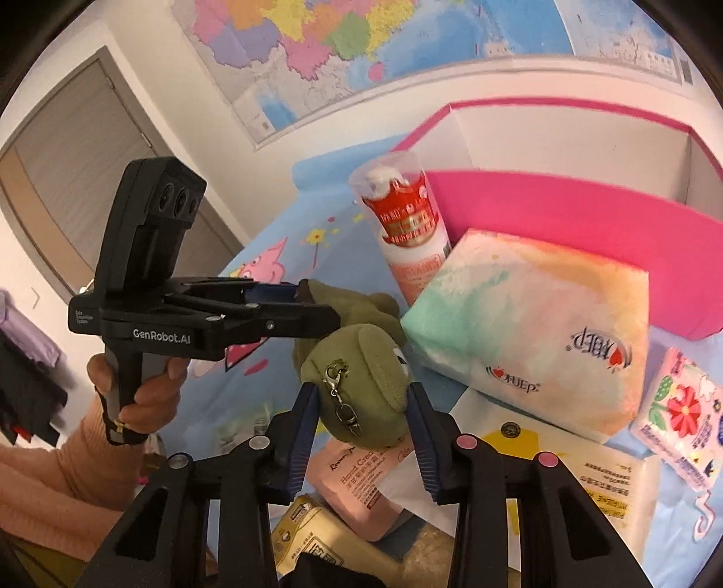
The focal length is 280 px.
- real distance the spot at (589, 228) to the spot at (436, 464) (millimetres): 144
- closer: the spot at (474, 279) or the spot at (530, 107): spot at (474, 279)
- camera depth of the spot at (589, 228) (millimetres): 110
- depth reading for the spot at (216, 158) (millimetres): 852
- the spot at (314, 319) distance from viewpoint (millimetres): 142
